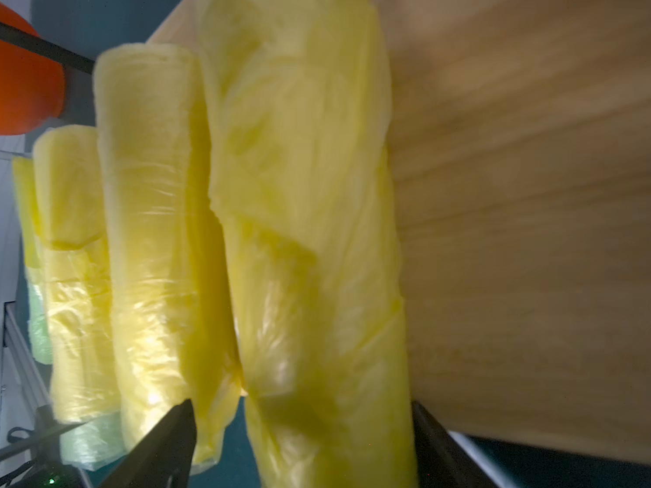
Operator: does the gripper's pointing line pass within 4.2 centimeters of the yellow roll @ (317, 272)
Yes or no?
Robot: No
Operator: Distance of the yellow roll @ (317, 272) from the lens? Tell me briefly.
Robot: Estimated at 7.2 centimeters.
